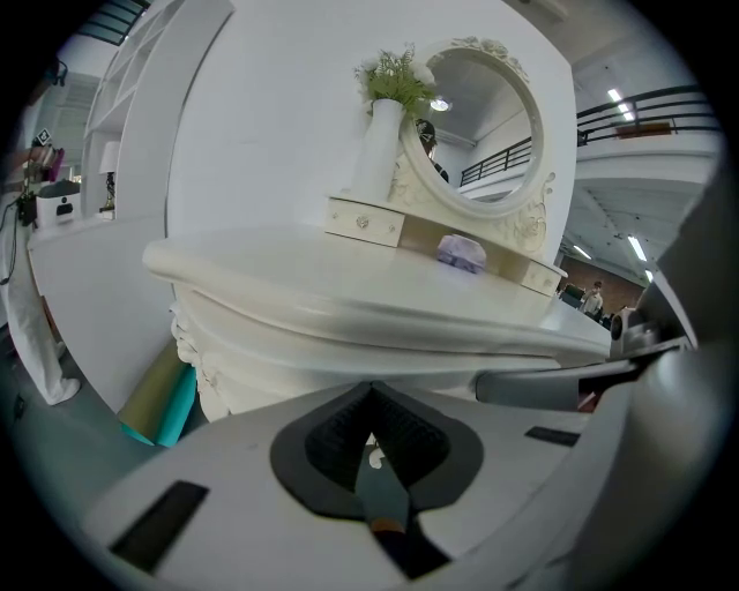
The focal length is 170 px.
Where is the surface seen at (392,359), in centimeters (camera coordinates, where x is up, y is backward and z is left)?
(-5.0, -12.1, -1.8)

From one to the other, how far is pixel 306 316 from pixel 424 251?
1.373 feet

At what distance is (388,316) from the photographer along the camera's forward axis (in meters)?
0.104

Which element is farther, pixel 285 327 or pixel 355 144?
pixel 355 144

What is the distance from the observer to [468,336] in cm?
11.4

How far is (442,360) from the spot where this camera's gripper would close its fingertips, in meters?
0.054

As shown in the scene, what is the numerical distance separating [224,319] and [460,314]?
176 millimetres

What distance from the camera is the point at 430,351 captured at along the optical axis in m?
0.127

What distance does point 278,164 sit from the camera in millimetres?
411

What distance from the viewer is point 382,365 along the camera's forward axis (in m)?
0.117

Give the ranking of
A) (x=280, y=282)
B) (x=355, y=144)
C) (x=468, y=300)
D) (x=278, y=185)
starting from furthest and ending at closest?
1. (x=278, y=185)
2. (x=355, y=144)
3. (x=468, y=300)
4. (x=280, y=282)

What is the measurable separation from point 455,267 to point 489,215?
0.851 feet

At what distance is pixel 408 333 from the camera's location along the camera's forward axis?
0.353ft

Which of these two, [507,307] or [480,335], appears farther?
[507,307]

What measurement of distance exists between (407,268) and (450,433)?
18.3 centimetres

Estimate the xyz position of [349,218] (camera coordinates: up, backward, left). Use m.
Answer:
(0.153, -0.350, 0.038)

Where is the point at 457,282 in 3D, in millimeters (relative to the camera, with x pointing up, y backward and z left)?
(12, -214, -119)

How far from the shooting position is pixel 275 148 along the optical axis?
39.2cm

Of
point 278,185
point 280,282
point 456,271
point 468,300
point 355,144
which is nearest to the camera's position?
point 280,282

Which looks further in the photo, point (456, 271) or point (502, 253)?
point (502, 253)

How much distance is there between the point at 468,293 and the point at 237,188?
0.684 m

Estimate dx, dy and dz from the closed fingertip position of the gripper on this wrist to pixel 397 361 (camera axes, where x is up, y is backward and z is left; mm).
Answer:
(2, -11, -14)

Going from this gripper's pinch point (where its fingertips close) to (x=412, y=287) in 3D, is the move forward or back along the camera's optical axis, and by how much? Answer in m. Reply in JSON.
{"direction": "forward", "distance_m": 0.039}

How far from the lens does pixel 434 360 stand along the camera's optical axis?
125 millimetres

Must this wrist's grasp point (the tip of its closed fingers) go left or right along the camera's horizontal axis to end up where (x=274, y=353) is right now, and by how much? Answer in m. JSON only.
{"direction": "left", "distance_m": 0.070}

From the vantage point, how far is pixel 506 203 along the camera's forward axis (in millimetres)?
407
